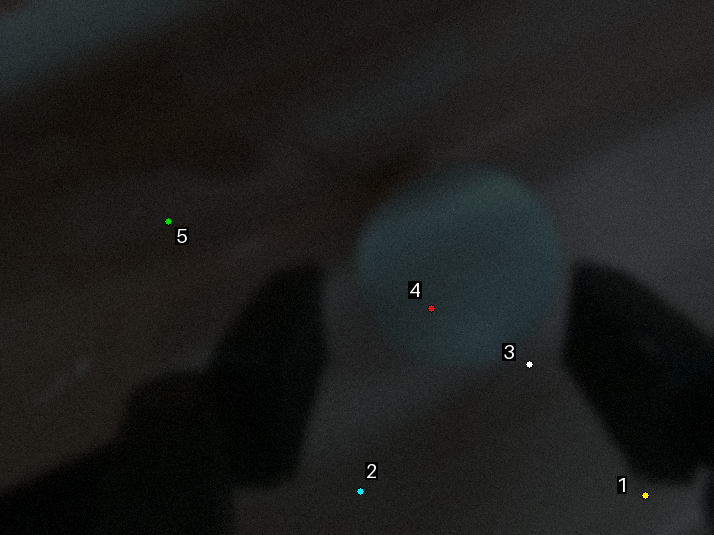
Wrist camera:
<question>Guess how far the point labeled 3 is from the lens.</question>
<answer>The camera is 0.151 meters from the point labeled 3.</answer>
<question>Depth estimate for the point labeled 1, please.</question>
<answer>The depth is 0.154 meters.</answer>
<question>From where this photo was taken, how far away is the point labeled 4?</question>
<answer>Looks like 0.094 meters.</answer>
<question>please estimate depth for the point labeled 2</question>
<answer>The point labeled 2 sits about 0.154 meters away.</answer>
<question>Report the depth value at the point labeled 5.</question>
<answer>Depth: 0.145 meters.</answer>
